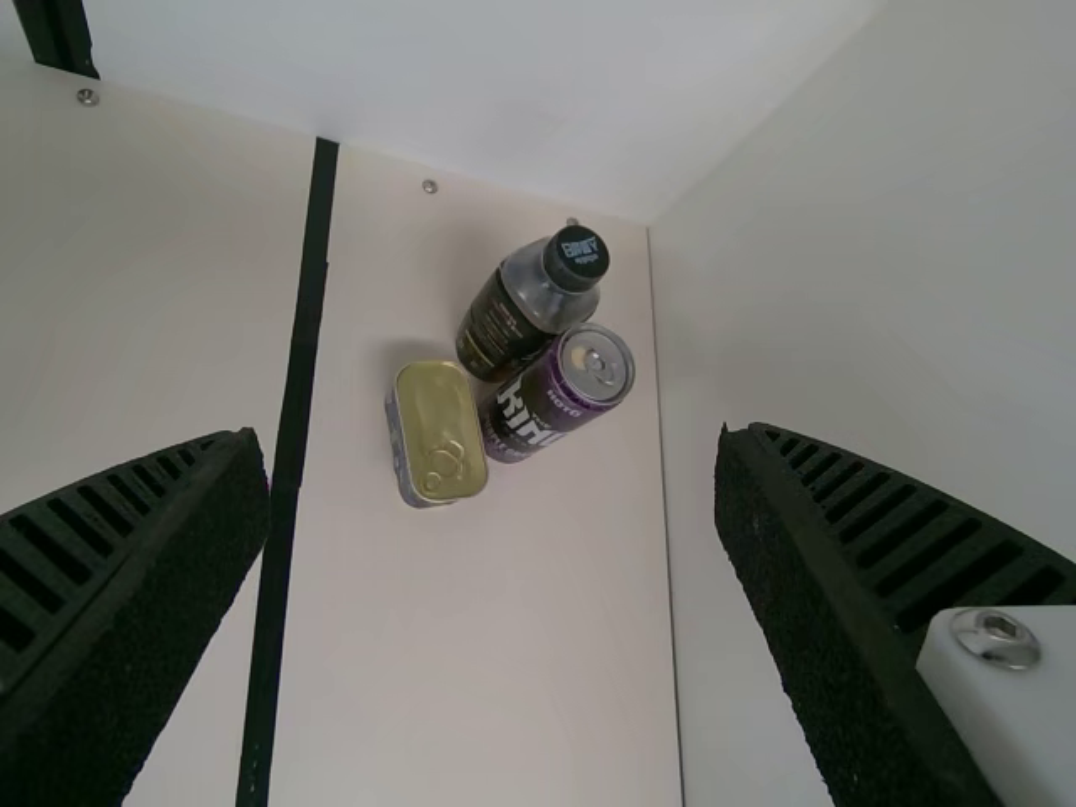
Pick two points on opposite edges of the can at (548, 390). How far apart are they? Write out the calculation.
True size ≈ 5.1 cm
Opposite edges: (529, 366), (579, 427)
Size in pixels = √((579 - 529)² + (427 - 366)²) = 79 px
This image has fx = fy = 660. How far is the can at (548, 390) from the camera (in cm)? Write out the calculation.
Distance = focal length · true size / size in pixels = 660 · 5.1 / 79 = 42.6 cm
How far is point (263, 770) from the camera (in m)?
0.395
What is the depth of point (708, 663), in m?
0.504
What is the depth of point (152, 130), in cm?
49.0
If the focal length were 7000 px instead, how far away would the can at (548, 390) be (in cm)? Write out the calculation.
Distance = focal length · true size / size in pixels = 7000 · 5.1 / 79 = 451.9 cm
